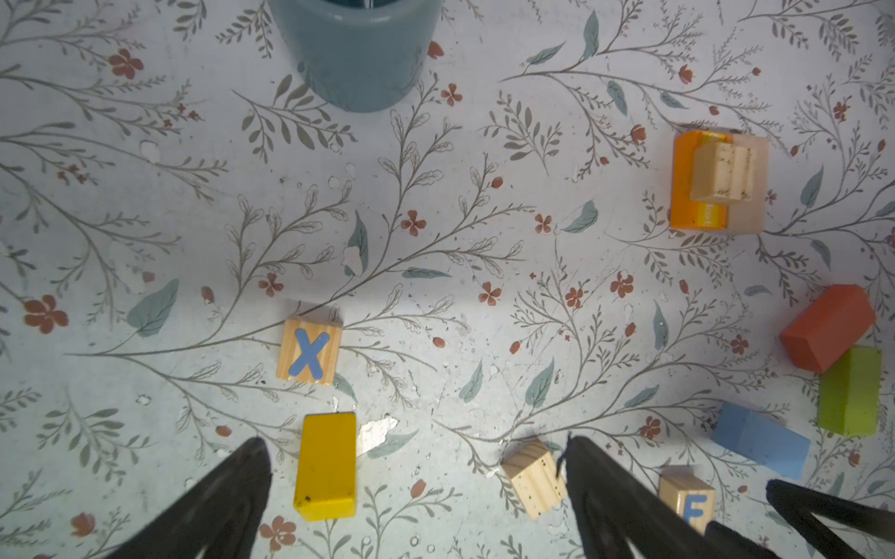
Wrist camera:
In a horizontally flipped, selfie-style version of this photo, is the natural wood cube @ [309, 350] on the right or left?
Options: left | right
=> right
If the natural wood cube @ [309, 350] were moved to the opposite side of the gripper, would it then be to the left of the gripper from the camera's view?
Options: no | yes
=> no
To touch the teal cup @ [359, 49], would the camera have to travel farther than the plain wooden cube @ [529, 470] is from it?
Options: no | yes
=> no
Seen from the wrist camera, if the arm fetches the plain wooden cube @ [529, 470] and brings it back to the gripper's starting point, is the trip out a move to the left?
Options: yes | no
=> no
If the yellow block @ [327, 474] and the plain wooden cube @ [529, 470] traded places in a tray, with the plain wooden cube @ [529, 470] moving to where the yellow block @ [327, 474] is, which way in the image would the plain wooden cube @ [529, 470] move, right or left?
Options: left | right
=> left
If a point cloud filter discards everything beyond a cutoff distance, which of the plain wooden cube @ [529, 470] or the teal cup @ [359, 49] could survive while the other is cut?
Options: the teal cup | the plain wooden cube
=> the teal cup
